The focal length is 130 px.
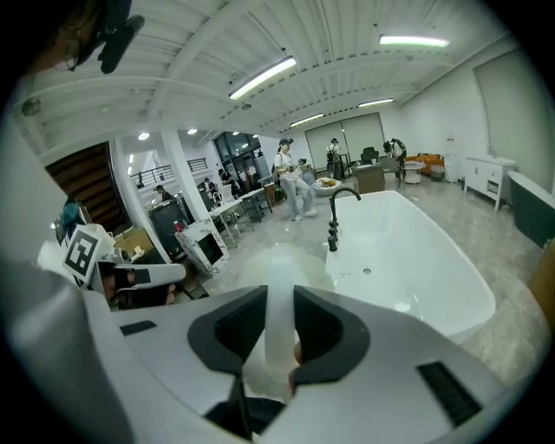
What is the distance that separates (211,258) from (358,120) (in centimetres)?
685.2

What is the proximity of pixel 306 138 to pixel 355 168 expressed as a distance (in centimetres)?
429.1

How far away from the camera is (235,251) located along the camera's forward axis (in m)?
2.37

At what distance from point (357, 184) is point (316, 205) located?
4.180 ft

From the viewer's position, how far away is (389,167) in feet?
8.30

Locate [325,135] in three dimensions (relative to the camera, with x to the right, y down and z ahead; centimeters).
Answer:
(198.9, -382.5, 495.4)

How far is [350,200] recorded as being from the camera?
1395 millimetres

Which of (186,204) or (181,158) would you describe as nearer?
(181,158)

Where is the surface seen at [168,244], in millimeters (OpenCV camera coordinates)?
(-1963, 373, 1888)

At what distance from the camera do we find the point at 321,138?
507.4 cm

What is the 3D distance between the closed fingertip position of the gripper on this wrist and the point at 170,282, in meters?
0.14

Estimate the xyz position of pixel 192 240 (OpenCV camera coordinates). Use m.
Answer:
(-1.211, 0.243, 1.599)

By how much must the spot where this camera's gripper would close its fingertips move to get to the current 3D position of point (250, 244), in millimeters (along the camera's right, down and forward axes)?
(-565, 351, 2342)

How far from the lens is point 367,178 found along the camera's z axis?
1.97 metres

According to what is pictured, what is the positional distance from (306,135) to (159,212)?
19.976 feet

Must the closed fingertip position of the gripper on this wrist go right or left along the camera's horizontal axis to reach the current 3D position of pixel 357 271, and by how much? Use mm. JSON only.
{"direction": "right", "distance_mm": 674}

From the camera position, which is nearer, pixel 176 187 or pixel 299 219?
pixel 299 219

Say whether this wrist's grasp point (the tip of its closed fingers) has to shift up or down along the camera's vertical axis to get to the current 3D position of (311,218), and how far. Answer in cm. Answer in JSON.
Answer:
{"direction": "up", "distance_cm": 15.2}

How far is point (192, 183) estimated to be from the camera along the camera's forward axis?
205.8 centimetres

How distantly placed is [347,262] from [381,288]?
404mm

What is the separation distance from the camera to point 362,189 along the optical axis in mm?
2066

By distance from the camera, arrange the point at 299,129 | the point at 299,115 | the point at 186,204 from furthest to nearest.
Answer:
1. the point at 299,129
2. the point at 299,115
3. the point at 186,204

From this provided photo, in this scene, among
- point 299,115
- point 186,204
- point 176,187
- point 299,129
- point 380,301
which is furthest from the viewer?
point 176,187

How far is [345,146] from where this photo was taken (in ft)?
15.95

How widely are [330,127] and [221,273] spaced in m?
6.47

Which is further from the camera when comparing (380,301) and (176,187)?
(176,187)

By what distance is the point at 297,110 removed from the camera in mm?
3583
